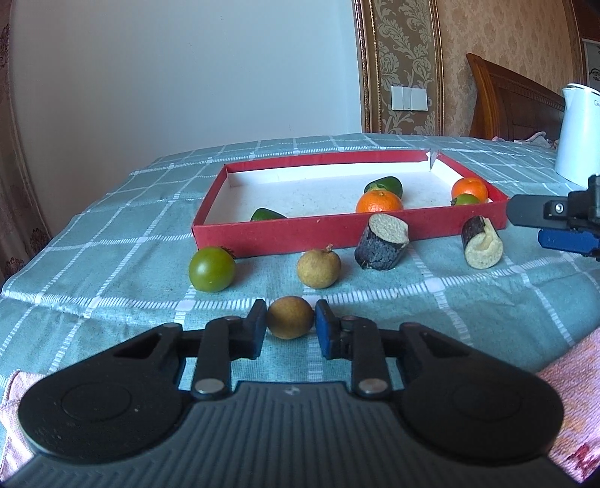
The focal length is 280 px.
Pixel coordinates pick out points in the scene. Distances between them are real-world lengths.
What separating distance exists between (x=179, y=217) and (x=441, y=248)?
28.9cm

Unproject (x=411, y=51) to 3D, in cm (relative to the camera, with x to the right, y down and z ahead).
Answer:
(44.4, -69.1, 79.5)

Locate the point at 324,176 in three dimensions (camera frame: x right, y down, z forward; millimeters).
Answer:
(46, -87, 384)

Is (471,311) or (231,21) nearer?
(471,311)

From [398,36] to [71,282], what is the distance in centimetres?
111.9

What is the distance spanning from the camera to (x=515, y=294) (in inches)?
6.20

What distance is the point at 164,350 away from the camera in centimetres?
7.3

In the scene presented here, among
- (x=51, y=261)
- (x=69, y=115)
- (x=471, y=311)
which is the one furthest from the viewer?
(x=69, y=115)

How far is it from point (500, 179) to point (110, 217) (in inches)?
24.37

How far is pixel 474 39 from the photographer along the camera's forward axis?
87.2 centimetres

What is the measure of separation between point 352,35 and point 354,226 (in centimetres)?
86.7

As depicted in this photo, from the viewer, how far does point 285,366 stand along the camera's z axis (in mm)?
139

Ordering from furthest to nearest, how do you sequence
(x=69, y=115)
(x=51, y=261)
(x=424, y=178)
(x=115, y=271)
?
1. (x=69, y=115)
2. (x=424, y=178)
3. (x=51, y=261)
4. (x=115, y=271)

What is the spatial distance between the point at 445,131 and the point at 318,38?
68.7 centimetres

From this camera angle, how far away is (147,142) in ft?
2.587

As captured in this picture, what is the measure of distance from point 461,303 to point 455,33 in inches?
52.55

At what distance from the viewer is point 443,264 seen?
0.665 feet

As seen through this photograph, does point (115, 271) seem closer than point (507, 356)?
No

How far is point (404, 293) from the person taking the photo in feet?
0.595

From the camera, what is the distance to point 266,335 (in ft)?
0.507

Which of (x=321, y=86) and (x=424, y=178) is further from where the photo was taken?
(x=321, y=86)

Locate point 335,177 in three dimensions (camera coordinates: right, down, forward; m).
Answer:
(0.060, -0.083, 0.377)

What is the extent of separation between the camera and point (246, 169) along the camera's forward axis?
0.378 m
